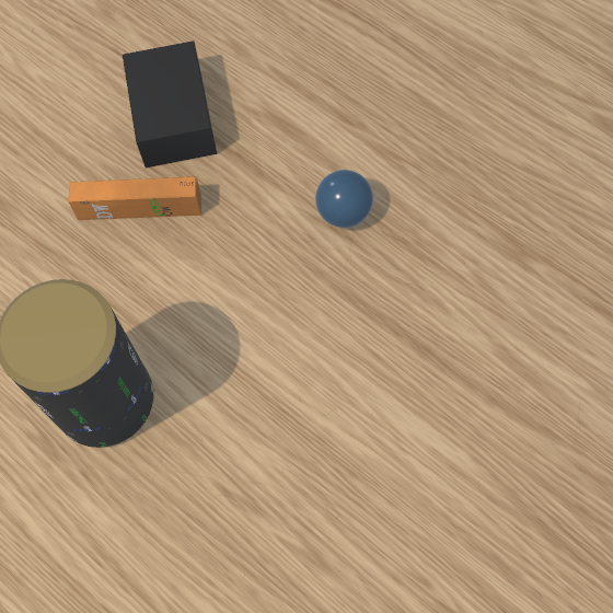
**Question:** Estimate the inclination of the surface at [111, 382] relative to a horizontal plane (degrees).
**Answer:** approx. 90 degrees

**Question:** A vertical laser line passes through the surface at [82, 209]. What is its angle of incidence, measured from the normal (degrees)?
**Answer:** approx. 90 degrees

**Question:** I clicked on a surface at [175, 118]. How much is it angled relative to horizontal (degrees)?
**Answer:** approx. 0 degrees

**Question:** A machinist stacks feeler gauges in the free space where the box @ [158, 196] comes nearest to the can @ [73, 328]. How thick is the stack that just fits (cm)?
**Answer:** approx. 10.1 centimeters

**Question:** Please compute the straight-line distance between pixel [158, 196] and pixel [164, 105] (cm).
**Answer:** approx. 7.0 centimeters

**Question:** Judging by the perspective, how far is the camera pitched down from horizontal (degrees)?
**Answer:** approx. 67 degrees

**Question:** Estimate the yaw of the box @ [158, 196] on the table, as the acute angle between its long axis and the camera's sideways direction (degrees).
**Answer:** approx. 1 degree

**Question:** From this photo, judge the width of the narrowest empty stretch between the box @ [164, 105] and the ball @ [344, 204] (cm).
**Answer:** approx. 8.5 centimeters

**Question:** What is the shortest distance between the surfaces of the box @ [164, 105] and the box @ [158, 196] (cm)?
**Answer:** approx. 2.5 centimeters

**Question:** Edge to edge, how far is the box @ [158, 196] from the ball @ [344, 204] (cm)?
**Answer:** approx. 8.2 centimeters

